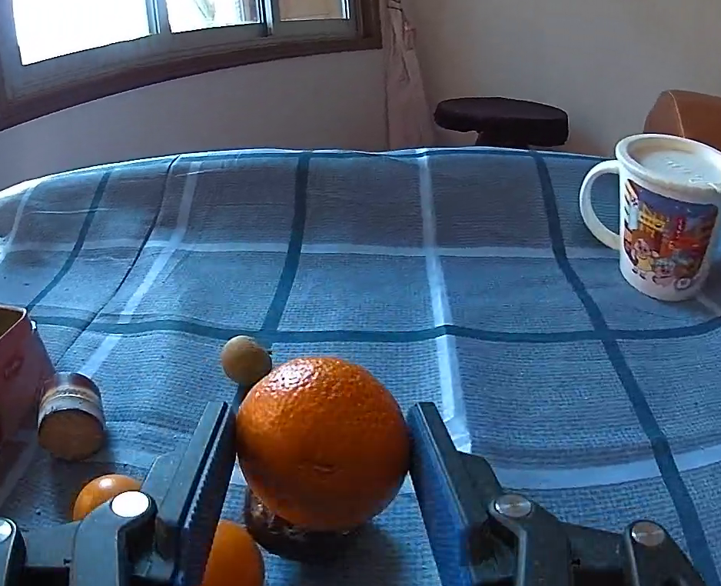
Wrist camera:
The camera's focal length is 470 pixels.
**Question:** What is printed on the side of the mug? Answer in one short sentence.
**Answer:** The mug has a colourful picture with cartoon characters on it.

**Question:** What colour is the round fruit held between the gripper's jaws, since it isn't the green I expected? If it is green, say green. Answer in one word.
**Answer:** Orange

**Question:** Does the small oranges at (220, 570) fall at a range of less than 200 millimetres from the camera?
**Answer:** yep

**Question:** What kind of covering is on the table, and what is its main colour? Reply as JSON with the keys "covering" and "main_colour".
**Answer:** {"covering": "tablecloth", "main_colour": "blue"}

